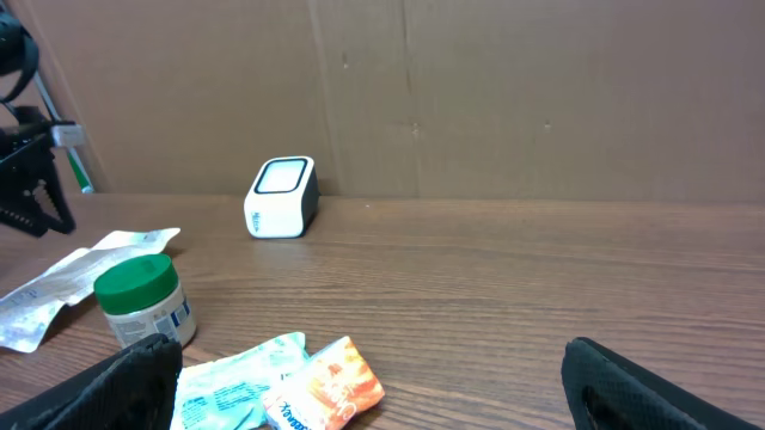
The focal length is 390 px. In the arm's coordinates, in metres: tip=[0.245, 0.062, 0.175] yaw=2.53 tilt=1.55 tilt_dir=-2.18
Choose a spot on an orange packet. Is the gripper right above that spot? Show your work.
Orange packet: at (332, 388)
Spot straight below the gripper: below the image
Offset right in the image ≈ -0.050 m
Offset up in the image ≈ 0.123 m
Image right, in the arm's axes = (cos(yaw), sin(yaw)) = (cos(2.53), sin(2.53)) = (-0.819, 0.574)
Image up, in the arm's axes = (-sin(yaw), cos(yaw)) = (-0.574, -0.819)
Move = offset right × image right + offset up × image up = -0.050 × (-0.819, 0.574) + 0.123 × (-0.574, -0.819) = (-0.030, -0.129) m
New position = tip + move = (0.245, 0.062) + (-0.030, -0.129) = (0.215, -0.067) m
Distance to move = √((-0.030)² + (-0.129)²) = 0.132 m
Lined up (within 0.02 m)? 0.132 ≥ 0.02, so no
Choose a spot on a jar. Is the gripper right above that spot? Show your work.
Jar: at (136, 288)
Spot straight below the gripper: below the image
Offset right in the image ≈ -0.225 m
Offset up in the image ≈ 0.205 m
Image right, in the arm's axes = (cos(yaw), sin(yaw)) = (cos(2.53), sin(2.53)) = (-0.819, 0.574)
Image up, in the arm's axes = (-sin(yaw), cos(yaw)) = (-0.574, -0.819)
Move = offset right × image right + offset up × image up = -0.225 × (-0.819, 0.574) + 0.205 × (-0.574, -0.819) = (0.067, -0.297) m
New position = tip + move = (0.245, 0.062) + (0.067, -0.297) = (0.312, -0.235) m
Distance to move = √(0.067² + (-0.297)²) = 0.304 m
Lined up (within 0.02 m)? 0.304 ≥ 0.02, so no
